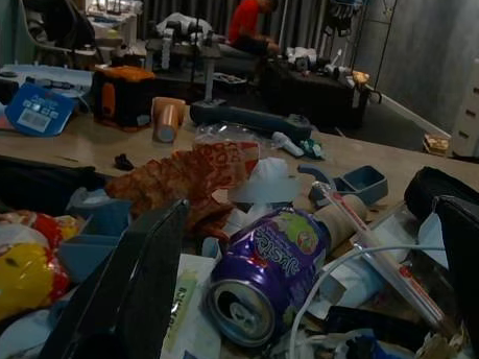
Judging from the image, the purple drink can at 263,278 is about 109 millimetres long.
